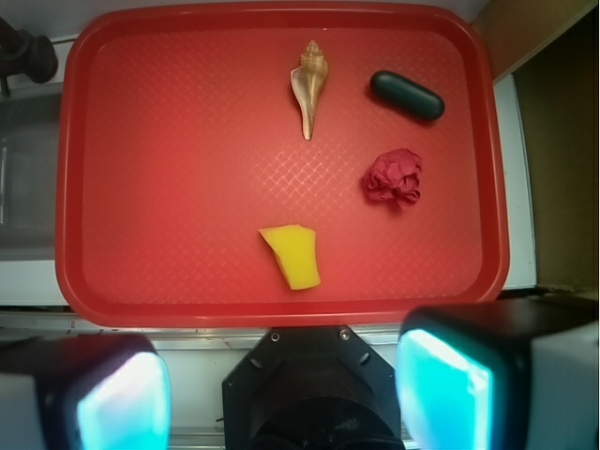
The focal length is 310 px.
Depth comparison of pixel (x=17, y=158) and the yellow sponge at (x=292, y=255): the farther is pixel (x=17, y=158).
